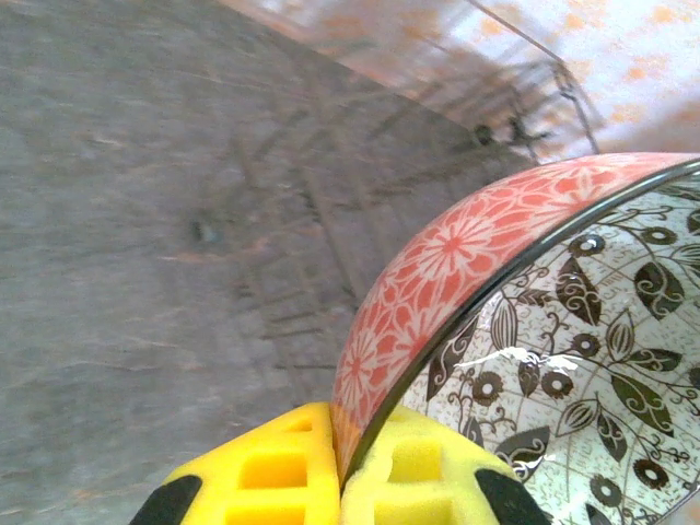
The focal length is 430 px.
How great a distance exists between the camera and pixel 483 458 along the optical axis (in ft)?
0.22

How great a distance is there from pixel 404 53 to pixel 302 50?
0.14m

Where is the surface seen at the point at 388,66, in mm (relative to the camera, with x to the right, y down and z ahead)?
(61, -273, 594)

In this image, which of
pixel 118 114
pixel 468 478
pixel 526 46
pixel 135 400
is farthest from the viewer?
pixel 526 46

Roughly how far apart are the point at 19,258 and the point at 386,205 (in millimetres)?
393

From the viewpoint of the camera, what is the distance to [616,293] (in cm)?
12.4

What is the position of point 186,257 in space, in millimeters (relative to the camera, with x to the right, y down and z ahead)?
(-152, -6, 413)

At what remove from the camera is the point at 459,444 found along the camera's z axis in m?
0.07

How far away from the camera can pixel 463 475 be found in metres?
0.06

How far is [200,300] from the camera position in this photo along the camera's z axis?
1.349ft

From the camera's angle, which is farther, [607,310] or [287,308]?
[287,308]

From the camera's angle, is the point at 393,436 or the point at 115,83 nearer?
the point at 393,436

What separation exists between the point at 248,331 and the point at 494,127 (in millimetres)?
491

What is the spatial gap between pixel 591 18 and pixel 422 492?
61.6cm

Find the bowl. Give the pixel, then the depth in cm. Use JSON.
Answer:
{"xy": [569, 317], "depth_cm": 13.1}

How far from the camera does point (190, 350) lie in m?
0.40

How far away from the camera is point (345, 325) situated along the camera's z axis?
49.0 cm

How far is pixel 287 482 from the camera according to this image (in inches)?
2.84
